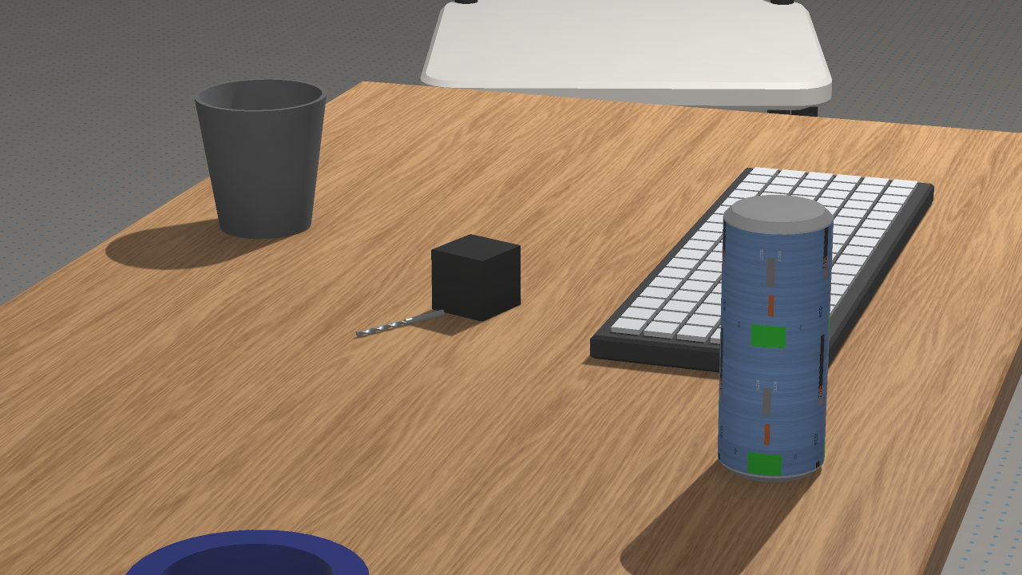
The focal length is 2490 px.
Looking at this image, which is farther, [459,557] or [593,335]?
[593,335]

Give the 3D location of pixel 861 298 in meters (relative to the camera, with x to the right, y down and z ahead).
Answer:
(0.204, 0.006, 1.447)

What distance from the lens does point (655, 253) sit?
1569 millimetres

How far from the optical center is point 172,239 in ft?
5.252

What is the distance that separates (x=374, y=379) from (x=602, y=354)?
12.9 centimetres

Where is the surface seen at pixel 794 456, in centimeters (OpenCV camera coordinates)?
(13.8, 8.2, 121.6)

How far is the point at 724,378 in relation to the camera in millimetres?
1220

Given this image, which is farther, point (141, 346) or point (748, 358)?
point (141, 346)

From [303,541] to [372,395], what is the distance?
0.241 m

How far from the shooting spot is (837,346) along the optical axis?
1390 millimetres

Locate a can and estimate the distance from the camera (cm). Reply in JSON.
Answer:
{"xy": [774, 337], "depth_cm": 119.5}

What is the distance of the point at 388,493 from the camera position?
1213 mm

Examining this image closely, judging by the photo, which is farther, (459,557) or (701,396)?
(701,396)

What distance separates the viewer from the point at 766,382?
1.203m

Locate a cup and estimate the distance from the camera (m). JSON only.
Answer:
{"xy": [263, 153], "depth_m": 1.575}

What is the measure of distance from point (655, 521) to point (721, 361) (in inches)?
3.66

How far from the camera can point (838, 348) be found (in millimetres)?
1393

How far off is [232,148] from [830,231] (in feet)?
1.667

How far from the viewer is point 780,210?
1.198 m
